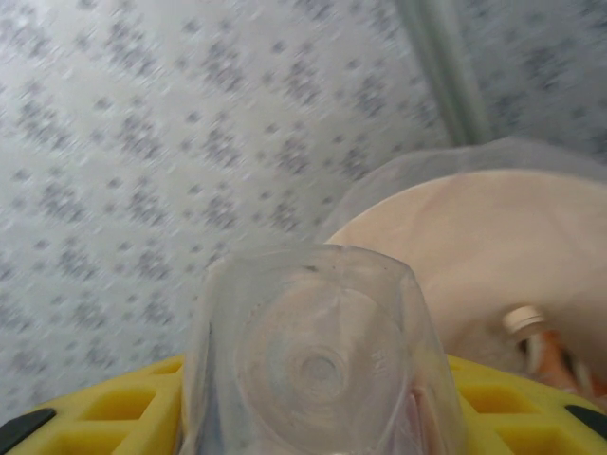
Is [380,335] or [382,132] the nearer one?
[380,335]

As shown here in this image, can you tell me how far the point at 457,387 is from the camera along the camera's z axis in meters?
0.069

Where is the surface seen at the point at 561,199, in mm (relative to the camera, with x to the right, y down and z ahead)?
(169, -19, 242)

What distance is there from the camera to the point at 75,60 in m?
0.340

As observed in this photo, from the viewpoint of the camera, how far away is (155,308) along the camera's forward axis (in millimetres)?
522

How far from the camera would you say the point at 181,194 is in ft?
1.448

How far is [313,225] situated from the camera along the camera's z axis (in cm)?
52.2

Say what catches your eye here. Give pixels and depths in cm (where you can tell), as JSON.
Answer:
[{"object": "pink-beige bin", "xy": [493, 237], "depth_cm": 31.5}, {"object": "clear bottle", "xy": [322, 351]}]

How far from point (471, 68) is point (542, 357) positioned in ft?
0.996

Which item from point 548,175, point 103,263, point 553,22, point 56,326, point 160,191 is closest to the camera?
point 548,175

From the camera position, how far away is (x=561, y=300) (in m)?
0.331

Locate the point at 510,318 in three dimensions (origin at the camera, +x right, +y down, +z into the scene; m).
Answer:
(0.207, 0.091, 0.370)

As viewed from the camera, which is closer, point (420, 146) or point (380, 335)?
point (380, 335)

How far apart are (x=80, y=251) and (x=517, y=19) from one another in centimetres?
50.9

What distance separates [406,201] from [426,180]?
2.4 cm

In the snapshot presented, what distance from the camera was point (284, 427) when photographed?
0.064 meters

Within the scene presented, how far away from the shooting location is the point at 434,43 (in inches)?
15.72
